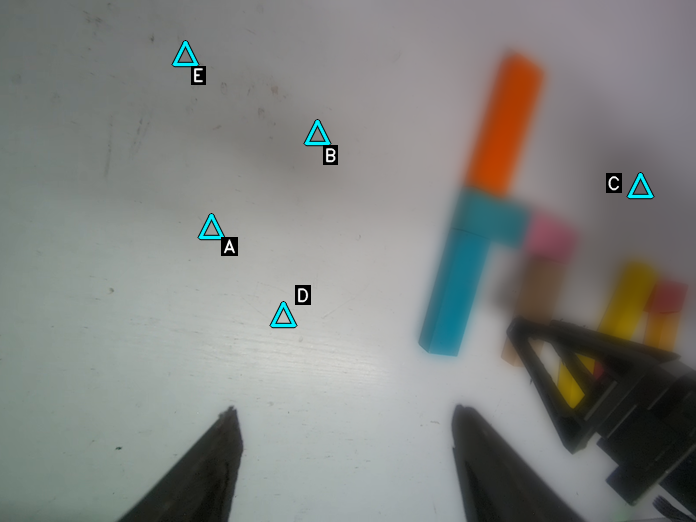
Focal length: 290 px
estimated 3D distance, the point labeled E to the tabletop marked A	8.5 centimeters
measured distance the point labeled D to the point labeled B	11.0 centimeters
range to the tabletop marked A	17.1 centimeters
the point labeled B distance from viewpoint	17.8 centimeters
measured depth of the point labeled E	15.2 centimeters
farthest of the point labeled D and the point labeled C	The point labeled C
